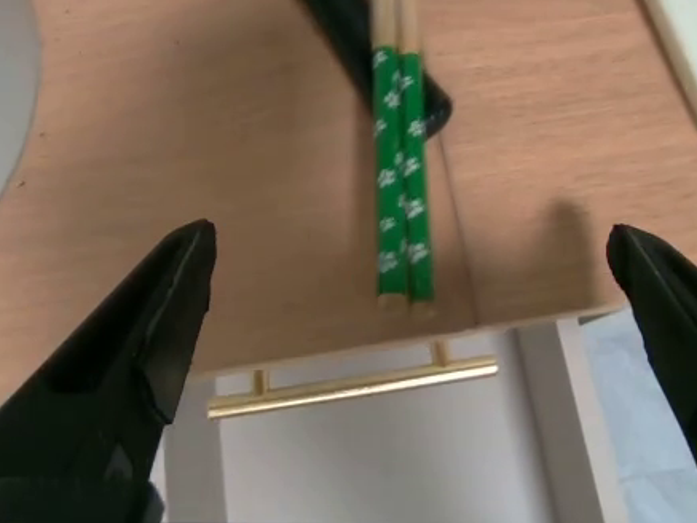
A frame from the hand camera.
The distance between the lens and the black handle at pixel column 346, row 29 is 18.6 centimetres.
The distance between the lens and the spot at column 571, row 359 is 42.2 centimetres.
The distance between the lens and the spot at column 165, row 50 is 20.3 centimetres.
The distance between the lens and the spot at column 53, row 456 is 6.8 centimetres.
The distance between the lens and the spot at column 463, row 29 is 19.9 centimetres.
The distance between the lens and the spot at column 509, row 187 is 17.8 centimetres.
